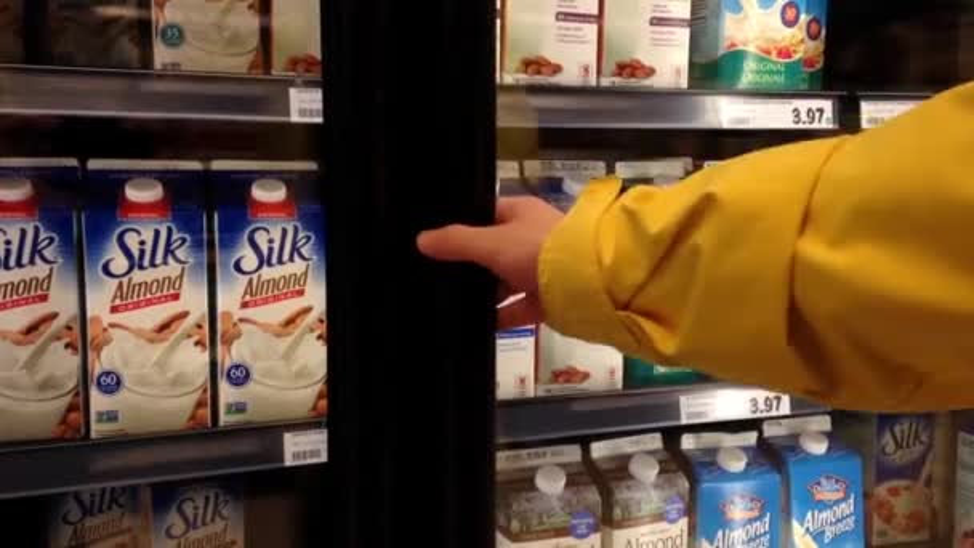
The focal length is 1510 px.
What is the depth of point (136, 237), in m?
1.27
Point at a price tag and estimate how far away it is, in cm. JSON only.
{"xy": [732, 406], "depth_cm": 140.7}
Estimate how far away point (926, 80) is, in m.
1.60
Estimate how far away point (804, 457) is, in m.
1.53
